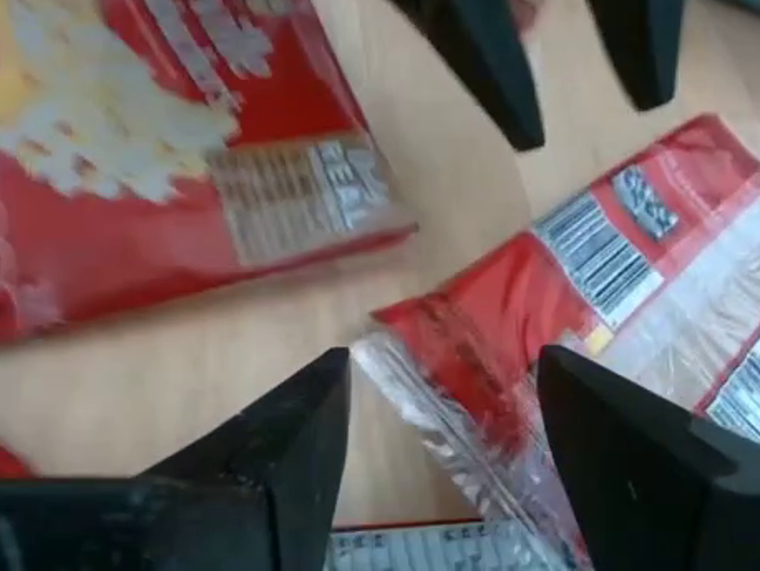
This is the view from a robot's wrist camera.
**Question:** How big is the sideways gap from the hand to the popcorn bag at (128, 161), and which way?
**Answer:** 6.6 cm left

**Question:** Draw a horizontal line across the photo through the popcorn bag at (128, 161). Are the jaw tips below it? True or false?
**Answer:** True

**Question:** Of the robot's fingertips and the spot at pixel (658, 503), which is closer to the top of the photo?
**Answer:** The robot's fingertips

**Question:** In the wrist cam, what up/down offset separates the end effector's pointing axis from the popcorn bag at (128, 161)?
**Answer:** 3.8 cm up

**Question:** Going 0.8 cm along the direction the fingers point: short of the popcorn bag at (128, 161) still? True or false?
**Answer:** True

